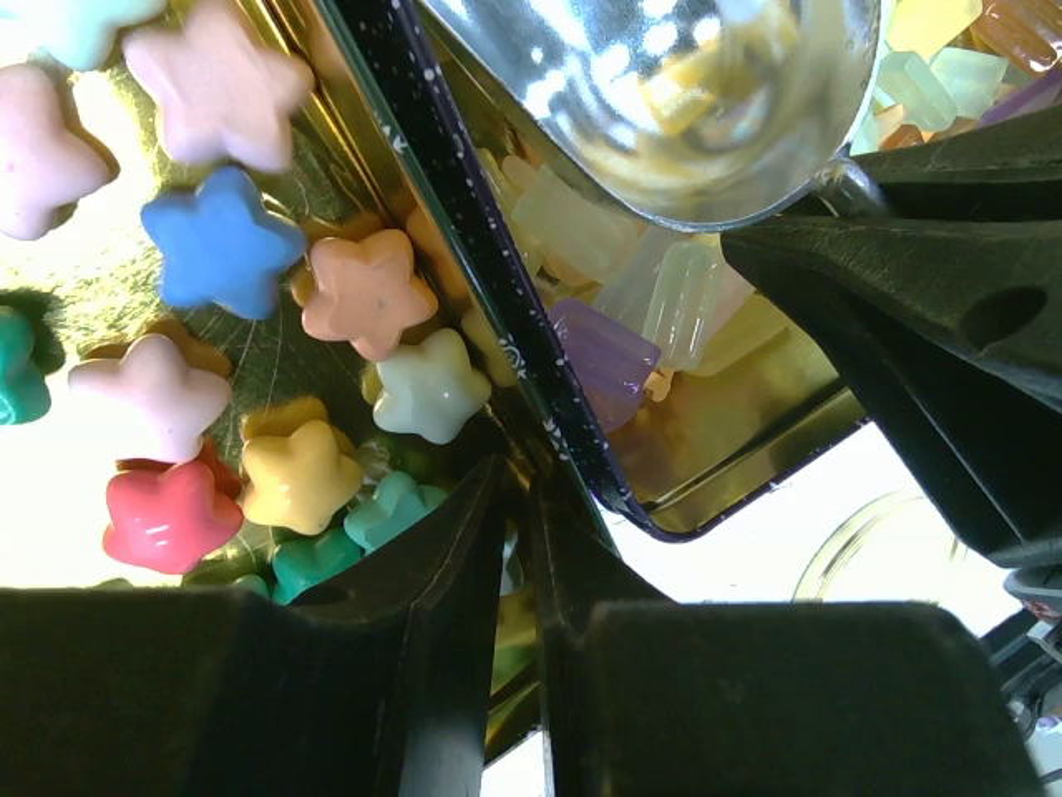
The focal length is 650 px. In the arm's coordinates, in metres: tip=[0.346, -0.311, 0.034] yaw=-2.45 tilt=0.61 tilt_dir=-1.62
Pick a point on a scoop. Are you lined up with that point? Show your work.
Scoop: at (699, 112)
Where the gripper would land if it went straight down: (507, 488)
Offset right in the image ≈ 0.024 m
Offset up in the image ≈ 0.079 m
Image right, in the arm's axes = (cos(yaw), sin(yaw)) = (cos(-2.45), sin(-2.45)) = (-0.770, -0.638)
Image up, in the arm's axes = (-sin(yaw), cos(yaw)) = (0.638, -0.770)
Move = offset right * image right + offset up * image up = 0.024 * (-0.770, -0.638) + 0.079 * (0.638, -0.770) = (0.032, -0.076) m
Target = tip + move = (0.346, -0.311) + (0.032, -0.076) = (0.378, -0.387) m
Length of the move = sqrt(0.032^2 + (-0.076)^2) = 0.082 m
Lined up (within 0.02 m)? 0.082 >= 0.02, so no
